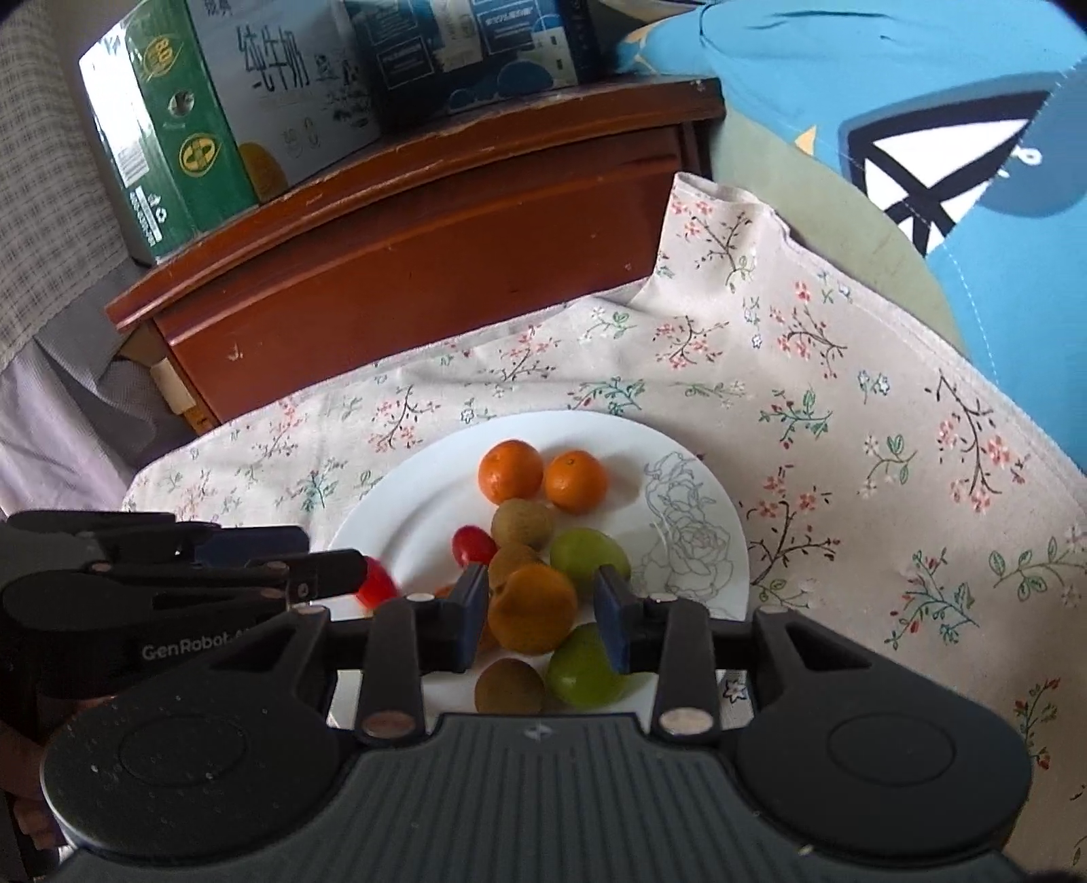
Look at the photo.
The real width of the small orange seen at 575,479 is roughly 0.030 m.
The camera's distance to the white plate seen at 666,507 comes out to 0.224 m.
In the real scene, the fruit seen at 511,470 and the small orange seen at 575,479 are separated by 0.032 m, point to point.
